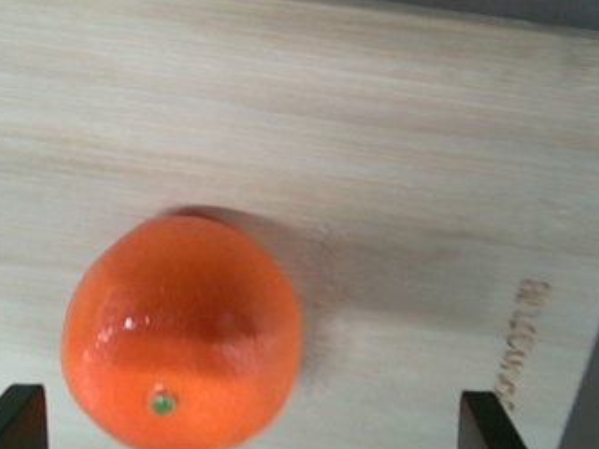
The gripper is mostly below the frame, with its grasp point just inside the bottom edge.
Q: My fingers vs the orange at (181, 323): how far apart, left to right?
A: 23 mm left.
Q: You're trying to reach the wooden cutting board at (442, 170). Move left or right?
A: Right.
Q: Measured only along the gripper's pointing direction, how far away from the fingertips is the wooden cutting board at (442, 170)?
A: 70 mm.
Q: Wrist camera view: which way, up or down, to aim the gripper at the wooden cutting board at (442, 170)?
A: Up.
